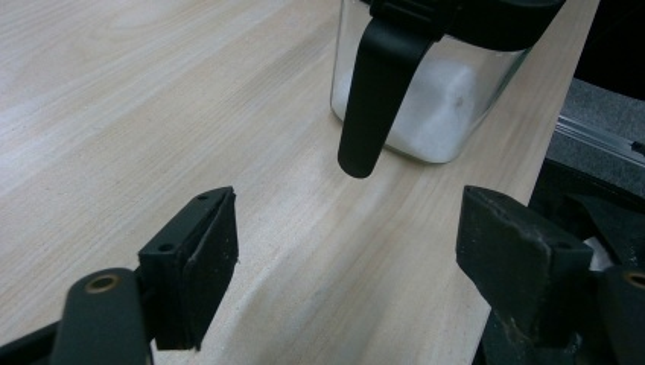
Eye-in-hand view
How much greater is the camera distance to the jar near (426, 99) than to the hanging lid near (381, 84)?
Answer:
My estimate is 2.8 cm.
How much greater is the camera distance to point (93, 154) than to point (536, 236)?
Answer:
My estimate is 8.3 cm.
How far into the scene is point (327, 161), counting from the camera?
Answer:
Approximately 16.2 cm.
